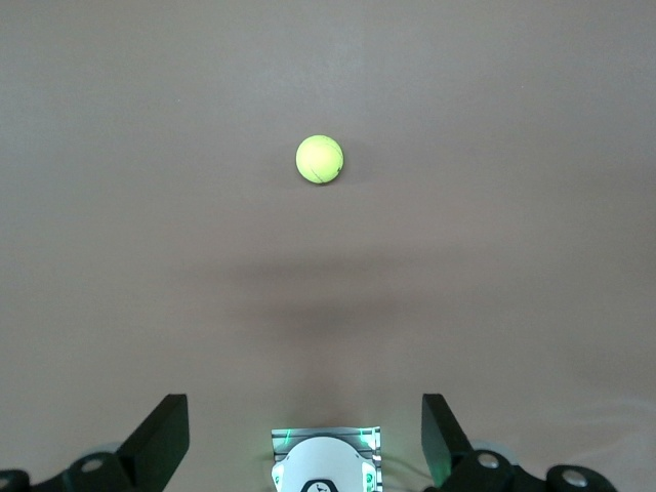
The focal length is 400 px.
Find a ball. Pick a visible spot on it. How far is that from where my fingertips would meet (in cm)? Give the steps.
Where the fingertips would meet: at (306, 400), depth: about 16.4 cm
Ball: at (320, 158), depth: about 53.6 cm
Forward = object depth - fingertip depth = 53.6 - 16.4 = 37.2 cm
Right of the fingertips: about -0.4 cm
Down from the fingertips: about -18.7 cm
Straight-line distance = sqrt(forward^2 + right^2 + down^2) = sqrt(37.2^2 + (-0.4)^2 + (-18.7)^2) = 41.6 cm
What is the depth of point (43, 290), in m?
0.644
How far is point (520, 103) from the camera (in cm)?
56.4
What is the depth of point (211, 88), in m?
0.566
